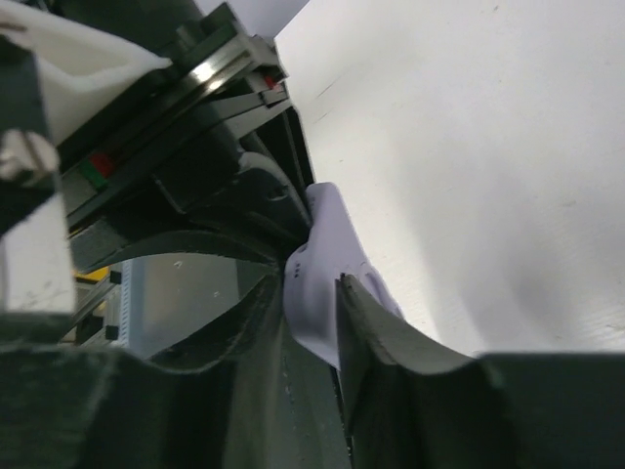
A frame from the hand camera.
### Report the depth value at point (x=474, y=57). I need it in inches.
15.1 inches

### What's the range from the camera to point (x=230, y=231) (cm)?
14.4 centimetres

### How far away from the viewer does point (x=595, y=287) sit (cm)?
26.7 centimetres

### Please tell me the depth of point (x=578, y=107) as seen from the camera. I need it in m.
0.307 metres

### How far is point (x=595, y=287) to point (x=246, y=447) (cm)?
28.9 centimetres

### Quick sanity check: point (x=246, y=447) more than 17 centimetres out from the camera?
No

